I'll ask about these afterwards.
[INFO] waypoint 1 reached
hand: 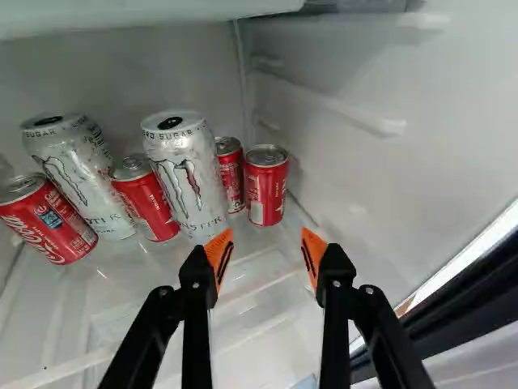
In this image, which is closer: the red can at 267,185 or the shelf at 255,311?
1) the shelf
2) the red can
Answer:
2
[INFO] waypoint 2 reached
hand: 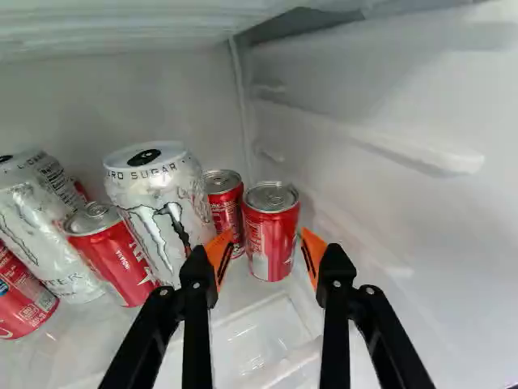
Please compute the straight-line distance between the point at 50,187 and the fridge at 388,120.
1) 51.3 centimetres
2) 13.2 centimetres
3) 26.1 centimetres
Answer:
3
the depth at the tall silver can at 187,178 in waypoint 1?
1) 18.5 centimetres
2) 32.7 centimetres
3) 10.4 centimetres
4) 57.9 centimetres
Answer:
1
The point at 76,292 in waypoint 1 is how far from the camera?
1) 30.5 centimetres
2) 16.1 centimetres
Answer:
1
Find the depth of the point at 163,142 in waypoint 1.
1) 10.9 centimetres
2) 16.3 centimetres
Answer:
2
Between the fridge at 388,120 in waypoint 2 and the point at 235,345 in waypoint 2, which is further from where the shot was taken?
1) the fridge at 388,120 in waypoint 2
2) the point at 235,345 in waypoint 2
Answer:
2
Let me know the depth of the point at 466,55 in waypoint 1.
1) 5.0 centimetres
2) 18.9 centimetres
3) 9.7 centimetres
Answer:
3
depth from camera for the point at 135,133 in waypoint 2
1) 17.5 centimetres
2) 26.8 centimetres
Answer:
2
